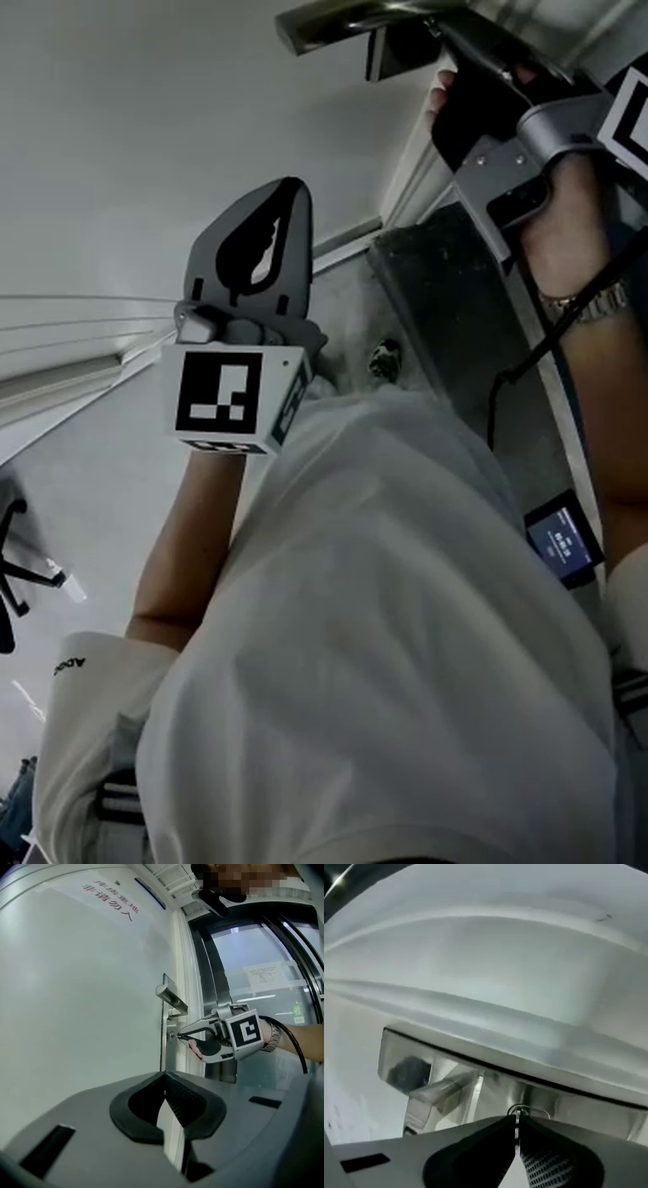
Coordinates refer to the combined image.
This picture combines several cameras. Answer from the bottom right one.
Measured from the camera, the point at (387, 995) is 14.9 cm away.
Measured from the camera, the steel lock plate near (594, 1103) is 9.3 cm away.
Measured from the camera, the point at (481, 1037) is 11.0 cm away.
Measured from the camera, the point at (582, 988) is 8.0 cm away.
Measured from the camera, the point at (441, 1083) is 12.3 cm away.
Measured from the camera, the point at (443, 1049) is 15.3 cm away.
